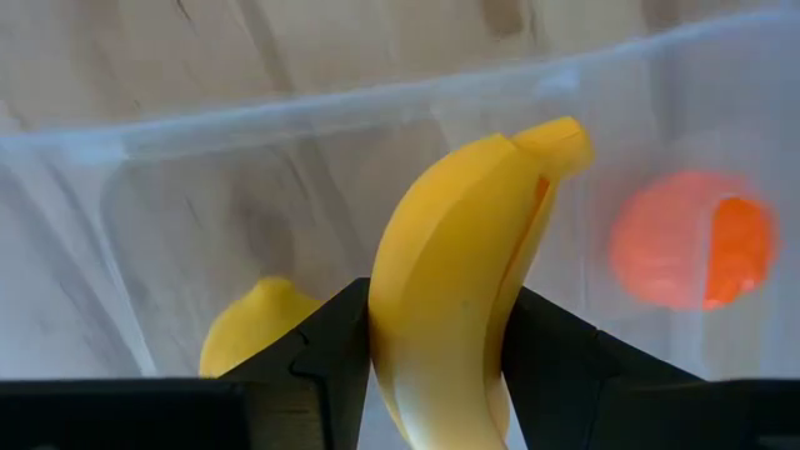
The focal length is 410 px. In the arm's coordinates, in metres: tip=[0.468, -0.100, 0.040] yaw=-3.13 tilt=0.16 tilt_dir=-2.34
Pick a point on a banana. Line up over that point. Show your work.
Banana: pixel (463, 275)
Where the gripper would land: (440, 299)
Gap right in the picture ≈ -0.002 m
Gap up in the picture ≈ 0.017 m
Picture right, in the arm's axes = (cos(yaw), sin(yaw)) = (cos(-3.13), sin(-3.13)) = (-1.000, -0.012)
Picture up, in the arm's axes = (-sin(yaw), cos(yaw)) = (0.012, -1.000)
Move = gap right × picture right + gap up × picture up = -0.002 × (-1.000, -0.012) + 0.017 × (0.012, -1.000) = (0.002, -0.017) m
New position = tip + move = (0.468, -0.100) + (0.002, -0.017) = (0.470, -0.117) m
Distance to move = √(0.002² + (-0.017)²) = 0.017 m
Lined up before the move (within 0.02 m)? 0.017 < 0.02, so yes
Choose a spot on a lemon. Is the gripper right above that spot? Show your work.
Lemon: pixel (256, 328)
Where the gripper would land: (440, 299)
Gap right in the picture ≈ -0.052 m
Gap up in the picture ≈ -0.011 m
Picture right, in the arm's axes = (cos(yaw), sin(yaw)) = (cos(-3.13), sin(-3.13)) = (-1.000, -0.012)
Picture up, in the arm's axes = (-sin(yaw), cos(yaw)) = (0.012, -1.000)
Move = gap right × picture right + gap up × picture up = -0.052 × (-1.000, -0.012) + (-0.011) × (0.012, -1.000) = (0.052, 0.012) m
New position = tip + move = (0.468, -0.100) + (0.052, 0.012) = (0.520, -0.088) m
Distance to move = √(0.052² + 0.012²) = 0.053 m
Lined up (within 0.02 m)? 0.053 ≥ 0.02, so no
